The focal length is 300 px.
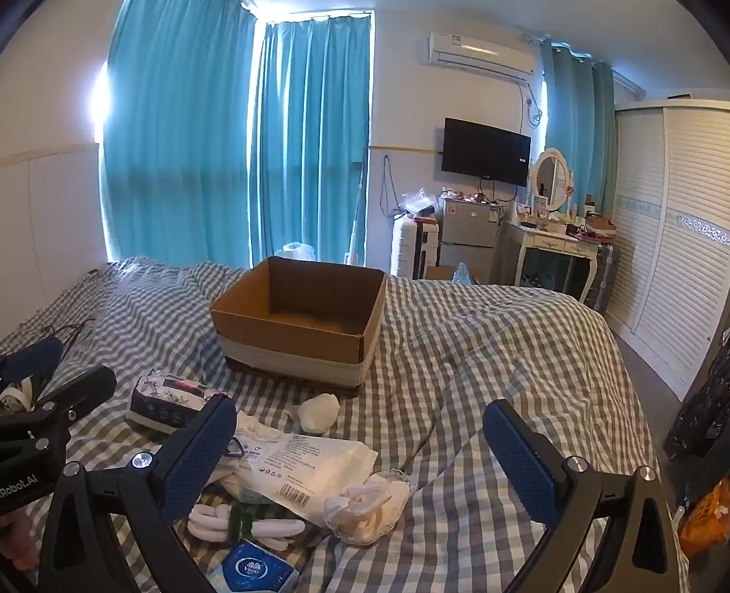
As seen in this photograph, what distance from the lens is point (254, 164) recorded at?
6.884 ft

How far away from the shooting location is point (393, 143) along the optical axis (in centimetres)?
204.2

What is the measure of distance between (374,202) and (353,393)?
2037 millimetres

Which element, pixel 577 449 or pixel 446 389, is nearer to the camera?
pixel 577 449

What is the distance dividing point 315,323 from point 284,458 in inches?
11.98

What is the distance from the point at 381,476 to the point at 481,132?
90.77 inches

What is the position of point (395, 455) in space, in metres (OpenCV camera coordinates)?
(0.034, 0.174, 0.291)

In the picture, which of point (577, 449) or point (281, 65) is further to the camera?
point (281, 65)

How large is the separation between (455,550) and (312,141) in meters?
2.47

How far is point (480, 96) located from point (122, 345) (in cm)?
252.5

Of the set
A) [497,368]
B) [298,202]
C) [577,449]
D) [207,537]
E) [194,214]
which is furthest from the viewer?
[298,202]

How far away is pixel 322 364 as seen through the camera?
369 millimetres

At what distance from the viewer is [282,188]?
7.398 feet

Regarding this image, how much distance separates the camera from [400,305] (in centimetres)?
61.4

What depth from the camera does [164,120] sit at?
103.2 centimetres

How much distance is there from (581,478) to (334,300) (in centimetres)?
49.2

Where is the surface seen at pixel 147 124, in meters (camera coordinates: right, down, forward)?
(-0.999, -0.823, 0.928)

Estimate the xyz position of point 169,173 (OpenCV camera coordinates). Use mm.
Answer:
(-984, -639, 1177)

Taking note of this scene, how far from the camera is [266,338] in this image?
36.3 cm

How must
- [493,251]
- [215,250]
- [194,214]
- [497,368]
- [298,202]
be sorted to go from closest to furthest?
[497,368] → [194,214] → [215,250] → [493,251] → [298,202]

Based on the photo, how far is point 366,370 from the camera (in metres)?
0.40

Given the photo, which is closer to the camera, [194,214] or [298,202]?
[194,214]

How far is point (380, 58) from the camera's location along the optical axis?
69.51 inches
